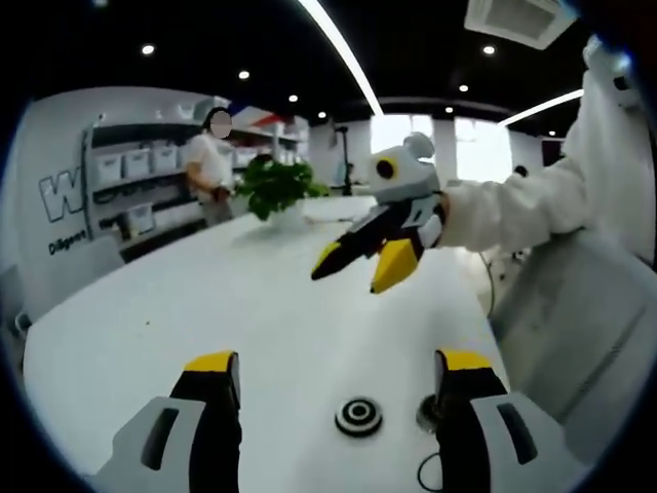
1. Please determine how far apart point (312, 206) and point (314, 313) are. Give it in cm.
Approximately 113.4 cm.
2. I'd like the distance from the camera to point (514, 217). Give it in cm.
Around 22.6 cm.
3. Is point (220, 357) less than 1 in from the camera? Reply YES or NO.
NO
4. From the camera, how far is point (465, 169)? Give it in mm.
Roughly 4275 mm.
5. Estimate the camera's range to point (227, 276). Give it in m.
Depth: 0.491 m.
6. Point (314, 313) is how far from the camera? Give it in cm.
Maybe 34.6 cm.
